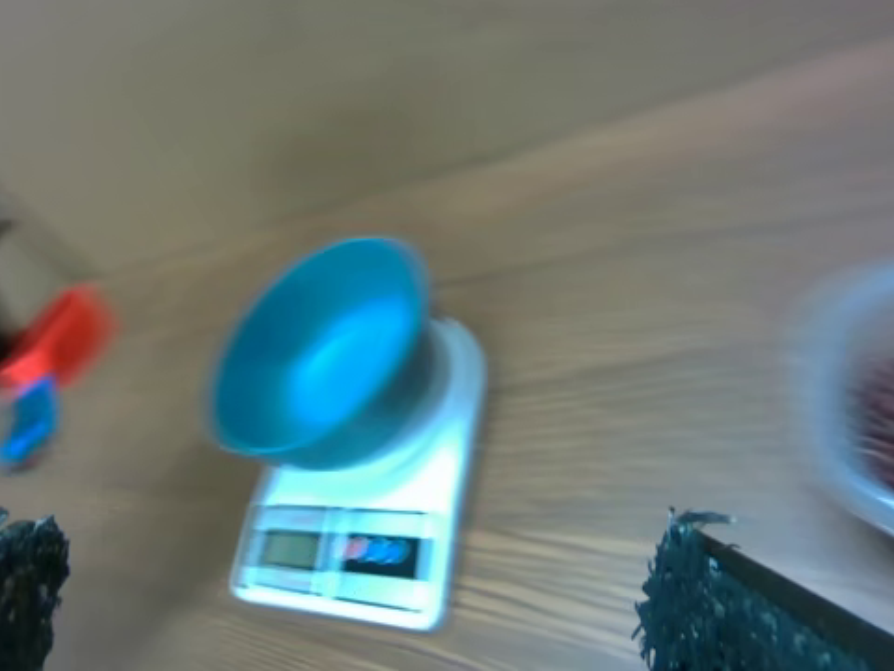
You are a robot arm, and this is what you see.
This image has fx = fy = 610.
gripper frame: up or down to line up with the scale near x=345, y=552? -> Down
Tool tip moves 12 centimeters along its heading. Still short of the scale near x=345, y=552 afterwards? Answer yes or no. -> Yes
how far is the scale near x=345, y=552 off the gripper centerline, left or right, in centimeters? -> 1.3 centimeters to the left
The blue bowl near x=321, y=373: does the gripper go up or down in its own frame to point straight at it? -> Down
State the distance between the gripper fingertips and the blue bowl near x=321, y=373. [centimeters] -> 36.5 centimeters
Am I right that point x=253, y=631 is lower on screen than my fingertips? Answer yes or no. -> Yes
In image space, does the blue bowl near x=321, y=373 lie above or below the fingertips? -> Above
